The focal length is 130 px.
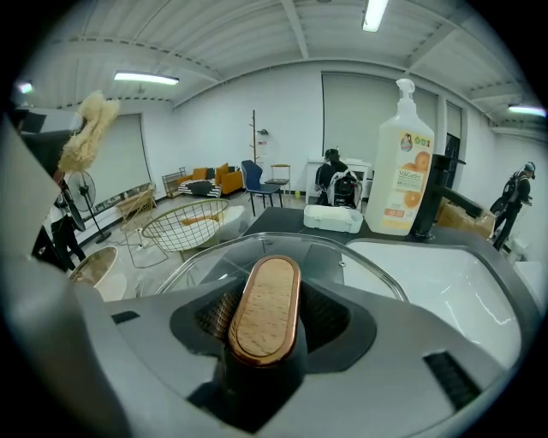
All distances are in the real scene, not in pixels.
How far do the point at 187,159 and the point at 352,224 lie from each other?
4428 mm

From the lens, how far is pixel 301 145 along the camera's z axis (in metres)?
2.37

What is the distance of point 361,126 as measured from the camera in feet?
6.23

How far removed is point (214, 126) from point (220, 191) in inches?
67.10

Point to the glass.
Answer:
(342,257)

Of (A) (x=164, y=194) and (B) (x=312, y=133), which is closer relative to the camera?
(B) (x=312, y=133)

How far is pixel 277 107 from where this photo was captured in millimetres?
2145

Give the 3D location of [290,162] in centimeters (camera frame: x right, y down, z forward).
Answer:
(35.3, -112.2, 257.2)

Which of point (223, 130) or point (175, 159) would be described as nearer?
point (223, 130)

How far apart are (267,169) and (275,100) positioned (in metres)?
1.47

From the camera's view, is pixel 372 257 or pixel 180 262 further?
pixel 180 262

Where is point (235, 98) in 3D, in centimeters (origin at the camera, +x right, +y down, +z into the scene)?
(-84.5, -263.6, 223.4)

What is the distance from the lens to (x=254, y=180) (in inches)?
74.33

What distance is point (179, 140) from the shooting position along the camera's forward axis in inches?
120.78

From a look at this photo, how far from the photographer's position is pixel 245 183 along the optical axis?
1754 millimetres

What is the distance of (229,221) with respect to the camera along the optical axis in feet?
4.36

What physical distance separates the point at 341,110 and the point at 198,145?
3.51 metres

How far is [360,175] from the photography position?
1.82 m
